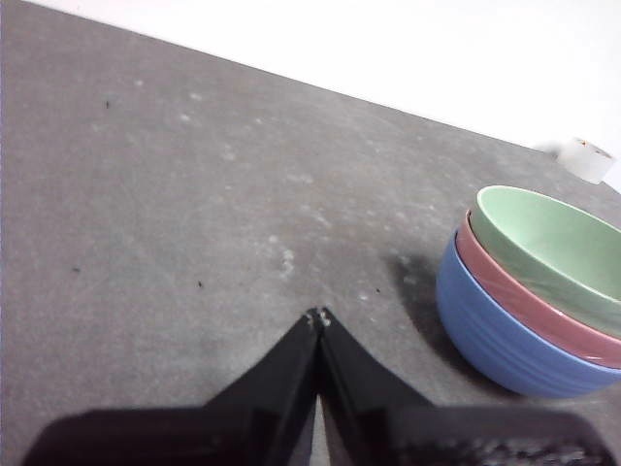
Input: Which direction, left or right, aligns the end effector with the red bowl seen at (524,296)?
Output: Right for the red bowl seen at (524,296).
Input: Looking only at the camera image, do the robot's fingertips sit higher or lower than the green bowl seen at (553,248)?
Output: In the camera image, the robot's fingertips appear lower than the green bowl seen at (553,248).
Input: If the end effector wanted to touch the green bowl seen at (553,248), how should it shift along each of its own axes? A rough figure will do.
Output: You'd move 8 in right, 3 in down and 9 in forward.
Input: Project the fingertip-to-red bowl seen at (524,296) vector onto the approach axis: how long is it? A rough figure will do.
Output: I'd say 5 in.
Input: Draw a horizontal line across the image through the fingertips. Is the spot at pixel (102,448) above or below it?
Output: In the image, the spot at pixel (102,448) is below the fingertips.
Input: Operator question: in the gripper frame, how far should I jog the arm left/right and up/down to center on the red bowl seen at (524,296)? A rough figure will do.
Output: The sideways and vertical offset from the gripper's axis to the red bowl seen at (524,296) is 5 in right and 2 in down.
